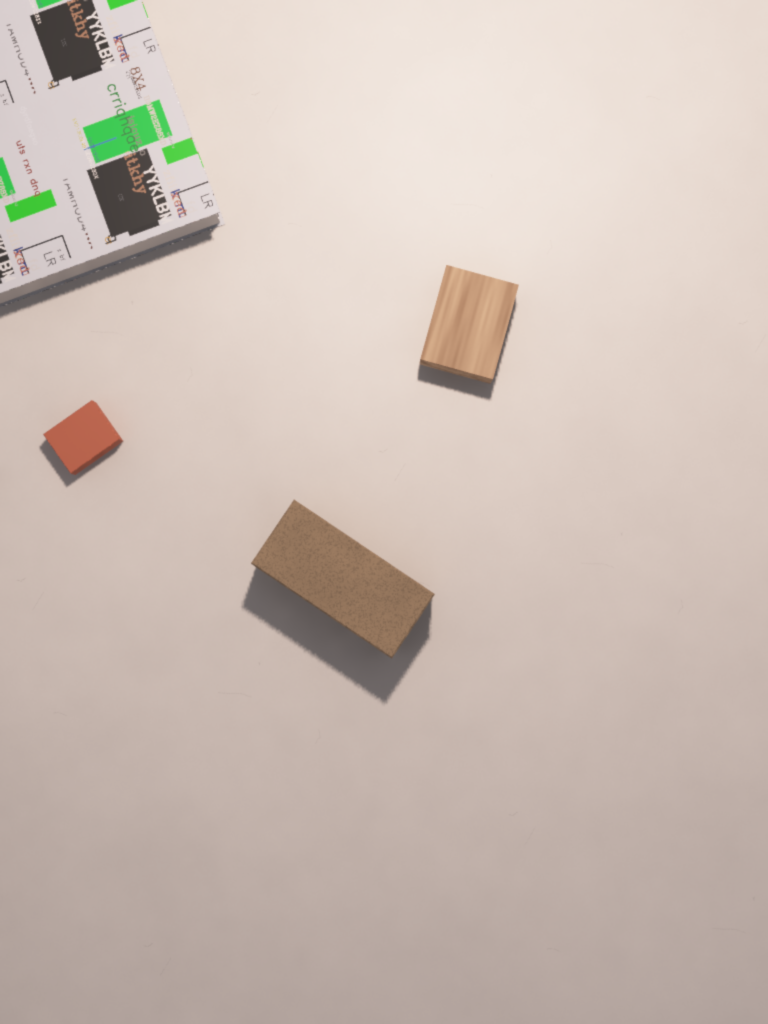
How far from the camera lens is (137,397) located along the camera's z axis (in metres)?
0.77

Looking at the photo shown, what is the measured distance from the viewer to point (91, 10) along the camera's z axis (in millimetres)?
747

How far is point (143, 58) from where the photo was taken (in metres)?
0.75

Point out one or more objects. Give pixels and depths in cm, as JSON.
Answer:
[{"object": "block", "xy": [468, 324], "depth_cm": 74.9}]

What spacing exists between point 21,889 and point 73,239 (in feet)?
1.08

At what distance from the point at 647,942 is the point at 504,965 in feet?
0.24

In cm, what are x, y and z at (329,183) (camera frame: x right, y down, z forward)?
(-2.8, -16.9, 77.1)

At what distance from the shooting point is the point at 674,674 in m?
0.76

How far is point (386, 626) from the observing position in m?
0.73

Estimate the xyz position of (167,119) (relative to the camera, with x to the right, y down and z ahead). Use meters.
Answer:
(-0.108, -0.195, 0.745)

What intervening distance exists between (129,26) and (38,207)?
0.10m

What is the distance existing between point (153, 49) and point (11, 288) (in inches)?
5.46

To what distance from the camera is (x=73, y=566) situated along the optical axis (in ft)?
2.51

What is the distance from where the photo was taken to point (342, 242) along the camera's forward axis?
2.525ft

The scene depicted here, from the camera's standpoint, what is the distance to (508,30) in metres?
0.77
